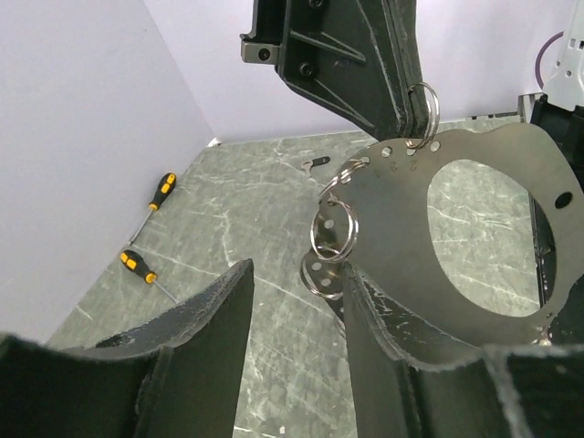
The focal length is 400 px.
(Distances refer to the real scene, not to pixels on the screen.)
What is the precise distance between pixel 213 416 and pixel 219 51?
0.886 m

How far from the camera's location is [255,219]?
709 millimetres

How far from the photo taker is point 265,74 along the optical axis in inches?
34.04

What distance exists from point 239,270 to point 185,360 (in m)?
0.061

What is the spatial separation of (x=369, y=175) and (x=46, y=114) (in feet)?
2.261

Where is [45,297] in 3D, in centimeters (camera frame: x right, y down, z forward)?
(-40.1, 12.7, 65.9)

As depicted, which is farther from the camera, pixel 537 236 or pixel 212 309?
pixel 537 236

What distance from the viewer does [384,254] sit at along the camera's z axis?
151 mm

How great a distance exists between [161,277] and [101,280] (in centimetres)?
13.3

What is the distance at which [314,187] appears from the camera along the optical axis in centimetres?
72.2

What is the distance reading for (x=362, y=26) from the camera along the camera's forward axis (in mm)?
150

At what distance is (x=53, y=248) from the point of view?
67.2cm

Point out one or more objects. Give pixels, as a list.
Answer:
- keyring (353, 232)

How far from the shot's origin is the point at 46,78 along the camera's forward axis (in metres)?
0.664

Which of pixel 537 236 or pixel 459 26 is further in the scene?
pixel 459 26

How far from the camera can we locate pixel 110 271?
0.738m

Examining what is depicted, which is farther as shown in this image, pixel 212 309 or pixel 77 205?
pixel 77 205

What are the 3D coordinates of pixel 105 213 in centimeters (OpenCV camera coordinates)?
(-34.9, -0.9, 75.8)
